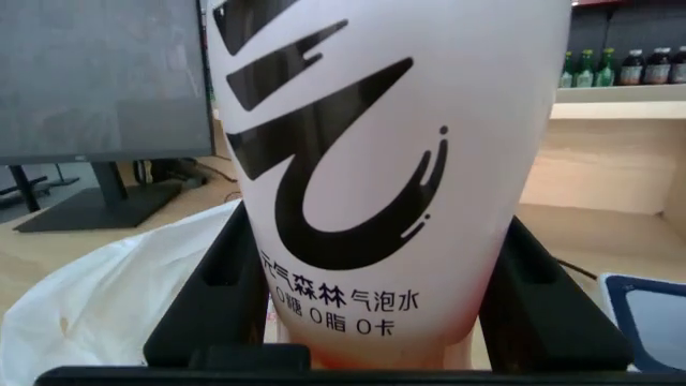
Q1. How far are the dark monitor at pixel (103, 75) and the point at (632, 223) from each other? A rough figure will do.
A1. About 78 centimetres

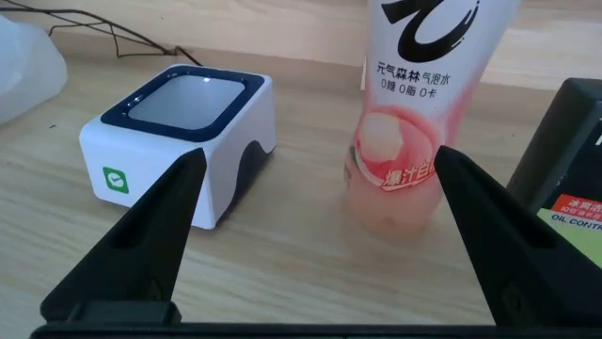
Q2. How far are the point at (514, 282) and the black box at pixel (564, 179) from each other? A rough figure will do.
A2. About 10 centimetres

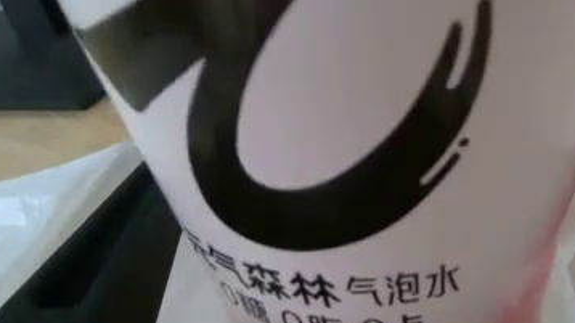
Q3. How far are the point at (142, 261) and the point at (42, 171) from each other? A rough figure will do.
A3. About 22 centimetres

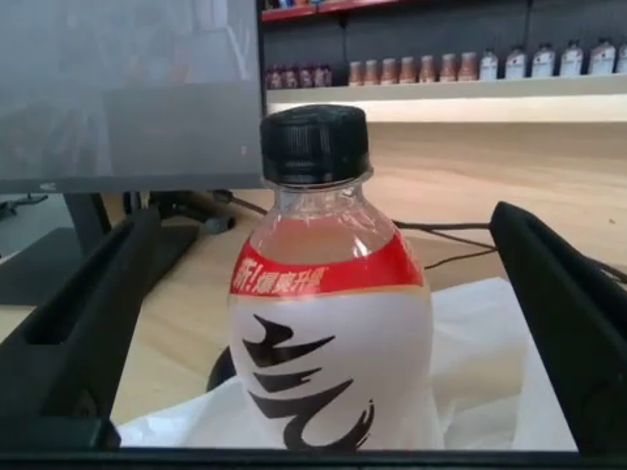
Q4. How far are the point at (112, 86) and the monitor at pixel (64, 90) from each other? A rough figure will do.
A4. About 5 centimetres

